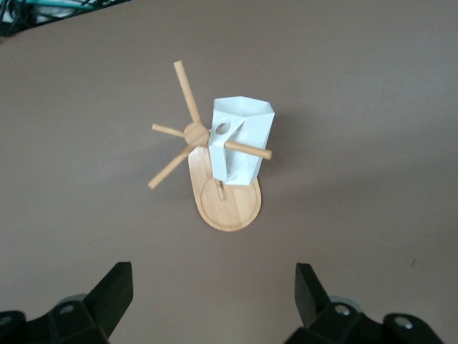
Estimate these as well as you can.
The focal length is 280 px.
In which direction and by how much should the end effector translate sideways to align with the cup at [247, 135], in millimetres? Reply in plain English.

Lining my fingers up with the cup at [247, 135] takes a sideways move of 29 mm to the right.

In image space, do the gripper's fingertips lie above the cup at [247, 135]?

No.

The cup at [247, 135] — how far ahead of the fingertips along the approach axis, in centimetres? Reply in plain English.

Ignoring sideways offset, the cup at [247, 135] is ahead of the fingertips along the tool axis by 17.7 cm.

